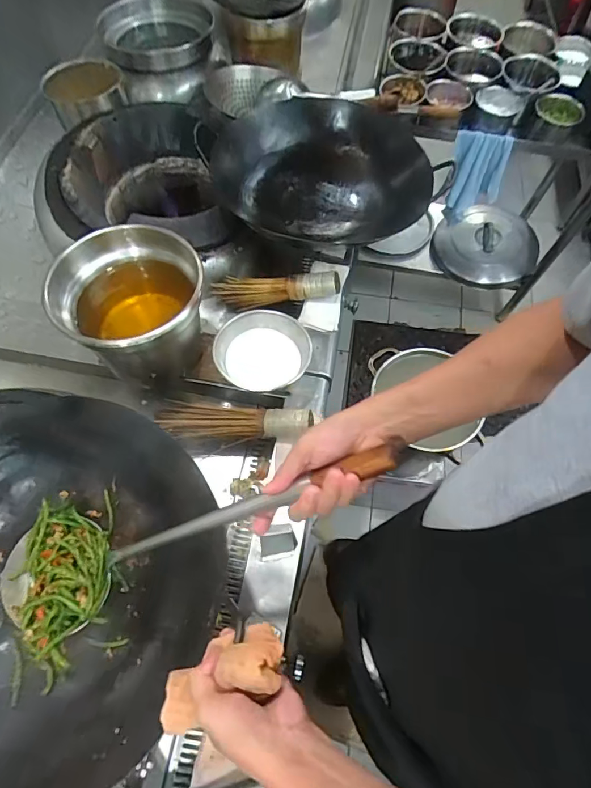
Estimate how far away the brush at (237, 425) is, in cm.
77.6
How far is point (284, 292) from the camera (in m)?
0.886
